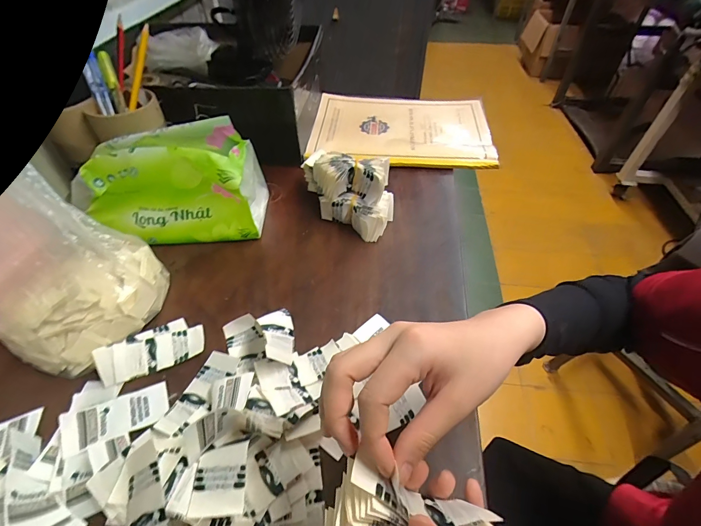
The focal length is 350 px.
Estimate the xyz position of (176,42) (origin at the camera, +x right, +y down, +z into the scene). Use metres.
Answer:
(-0.297, -0.377, 0.590)

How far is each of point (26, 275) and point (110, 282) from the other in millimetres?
58

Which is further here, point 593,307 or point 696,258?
point 696,258

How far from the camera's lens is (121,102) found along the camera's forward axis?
1.433 feet

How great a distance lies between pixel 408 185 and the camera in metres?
0.50

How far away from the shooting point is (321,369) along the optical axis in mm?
309

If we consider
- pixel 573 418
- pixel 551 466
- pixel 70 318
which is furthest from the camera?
pixel 573 418

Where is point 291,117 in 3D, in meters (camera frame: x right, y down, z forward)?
(-0.080, -0.200, 0.474)

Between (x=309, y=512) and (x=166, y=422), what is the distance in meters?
0.13

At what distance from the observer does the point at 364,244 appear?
425 mm

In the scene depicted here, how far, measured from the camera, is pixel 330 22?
1075 mm

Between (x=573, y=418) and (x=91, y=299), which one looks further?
(x=573, y=418)

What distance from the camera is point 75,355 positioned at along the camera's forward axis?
308 mm

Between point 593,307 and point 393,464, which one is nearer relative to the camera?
point 393,464

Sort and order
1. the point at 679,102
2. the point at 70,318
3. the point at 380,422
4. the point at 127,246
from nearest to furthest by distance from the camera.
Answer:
the point at 380,422, the point at 70,318, the point at 127,246, the point at 679,102

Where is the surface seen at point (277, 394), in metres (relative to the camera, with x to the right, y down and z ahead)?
(-0.059, 0.107, 0.281)

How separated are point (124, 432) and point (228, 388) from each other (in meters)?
0.09

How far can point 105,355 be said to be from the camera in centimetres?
31.2

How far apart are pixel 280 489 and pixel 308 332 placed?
13.3 cm

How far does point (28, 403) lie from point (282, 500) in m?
0.24

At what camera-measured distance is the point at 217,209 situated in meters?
0.40

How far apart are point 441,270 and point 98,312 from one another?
0.34 metres

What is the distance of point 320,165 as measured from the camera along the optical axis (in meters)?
0.41
